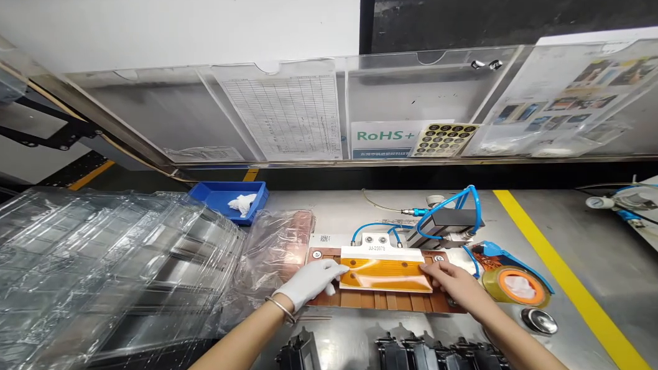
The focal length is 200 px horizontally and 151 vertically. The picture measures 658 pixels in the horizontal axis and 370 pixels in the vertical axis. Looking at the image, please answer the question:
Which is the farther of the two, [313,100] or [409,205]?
[409,205]

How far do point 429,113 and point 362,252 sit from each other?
1.327 ft

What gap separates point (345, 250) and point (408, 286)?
141 millimetres

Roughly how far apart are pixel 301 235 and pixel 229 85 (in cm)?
47.6

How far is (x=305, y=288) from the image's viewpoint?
0.33 meters

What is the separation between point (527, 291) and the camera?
41.9 centimetres

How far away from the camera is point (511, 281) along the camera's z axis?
436 millimetres

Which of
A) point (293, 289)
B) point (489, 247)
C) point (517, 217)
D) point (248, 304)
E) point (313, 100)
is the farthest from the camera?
point (517, 217)

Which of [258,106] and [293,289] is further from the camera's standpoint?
[258,106]

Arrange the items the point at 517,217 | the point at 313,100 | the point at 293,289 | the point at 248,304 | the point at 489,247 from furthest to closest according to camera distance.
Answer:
the point at 517,217
the point at 489,247
the point at 248,304
the point at 313,100
the point at 293,289

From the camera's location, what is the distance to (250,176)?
74.41 inches

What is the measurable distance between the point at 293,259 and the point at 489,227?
563 millimetres

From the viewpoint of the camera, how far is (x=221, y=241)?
456 mm

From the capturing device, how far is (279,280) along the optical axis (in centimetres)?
45.0

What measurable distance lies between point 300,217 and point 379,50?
533 mm

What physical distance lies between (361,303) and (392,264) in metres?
0.11

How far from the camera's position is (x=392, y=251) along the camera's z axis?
0.43 meters

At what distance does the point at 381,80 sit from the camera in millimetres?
323

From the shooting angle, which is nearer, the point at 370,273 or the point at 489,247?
the point at 370,273

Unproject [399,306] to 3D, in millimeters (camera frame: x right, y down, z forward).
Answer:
(133, 303, 383)

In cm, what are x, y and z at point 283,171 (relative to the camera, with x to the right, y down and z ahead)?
(-38.9, -15.6, 171.3)

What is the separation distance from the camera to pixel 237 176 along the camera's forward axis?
1.92 metres

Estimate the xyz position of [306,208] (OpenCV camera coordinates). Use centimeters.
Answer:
(-7.0, 9.8, 63.7)
